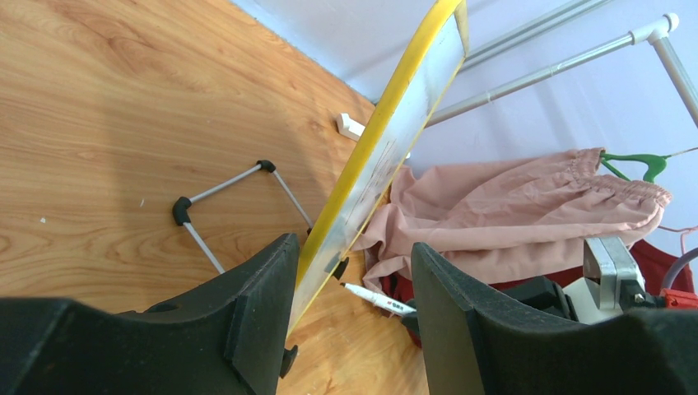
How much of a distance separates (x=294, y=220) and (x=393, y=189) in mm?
387

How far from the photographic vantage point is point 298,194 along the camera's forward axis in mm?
458

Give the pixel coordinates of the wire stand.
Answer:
(223,185)

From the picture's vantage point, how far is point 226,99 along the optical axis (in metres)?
0.394

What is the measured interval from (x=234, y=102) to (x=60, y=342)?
1.336ft

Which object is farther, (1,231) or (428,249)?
(1,231)

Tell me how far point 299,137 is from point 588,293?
393 millimetres

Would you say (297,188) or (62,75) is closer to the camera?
(62,75)

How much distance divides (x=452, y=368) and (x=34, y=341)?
0.256 feet

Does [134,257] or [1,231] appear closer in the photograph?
[1,231]

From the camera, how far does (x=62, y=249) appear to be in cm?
20.8

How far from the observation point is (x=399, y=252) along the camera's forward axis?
1.756 feet

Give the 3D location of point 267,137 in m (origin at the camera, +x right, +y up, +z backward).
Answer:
(-0.109, 0.079, -0.440)

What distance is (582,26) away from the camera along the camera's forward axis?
30.36 inches

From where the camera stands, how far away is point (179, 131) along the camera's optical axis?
1.042ft

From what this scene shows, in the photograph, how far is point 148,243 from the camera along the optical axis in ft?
0.844

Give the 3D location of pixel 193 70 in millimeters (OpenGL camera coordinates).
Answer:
(-166, 134, -361)

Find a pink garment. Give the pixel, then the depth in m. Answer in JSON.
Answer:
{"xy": [527, 206], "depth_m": 0.588}

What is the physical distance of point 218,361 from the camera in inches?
2.56
